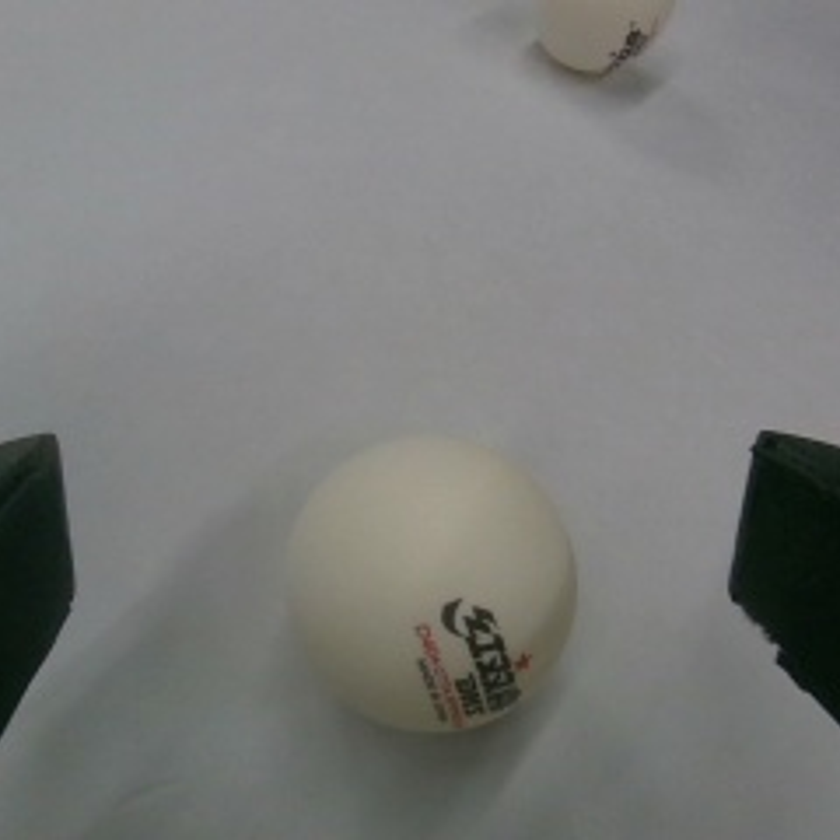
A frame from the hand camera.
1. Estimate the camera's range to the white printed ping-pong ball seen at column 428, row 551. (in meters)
0.091 meters
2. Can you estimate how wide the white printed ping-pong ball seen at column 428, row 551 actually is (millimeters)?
37 millimeters
